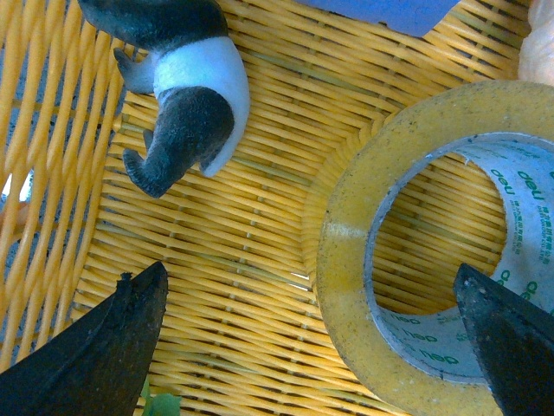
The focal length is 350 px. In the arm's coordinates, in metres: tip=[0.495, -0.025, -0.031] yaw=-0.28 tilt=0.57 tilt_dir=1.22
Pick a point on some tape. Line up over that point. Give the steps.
Tape: at (342, 261)
Going straight down, the gripper lands at: (310, 275)
Offset right in the image ≈ 0.009 m
Offset up in the image ≈ 0.004 m
Image right, in the arm's axes = (cos(yaw), sin(yaw)) = (cos(-0.28), sin(-0.28)) = (0.961, -0.276)
Image up, in the arm's axes = (-sin(yaw), cos(yaw)) = (0.276, 0.961)
Move = offset right × image right + offset up × image up = 0.009 × (0.961, -0.276) + 0.004 × (0.276, 0.961) = (0.010, 0.001) m
Target = tip + move = (0.495, -0.025) + (0.010, 0.001) = (0.505, -0.024) m
Length of the move = √(0.010² + 0.001²) = 0.010 m
Lined up before moving (within 0.02 m)? 0.010 < 0.02, so yes
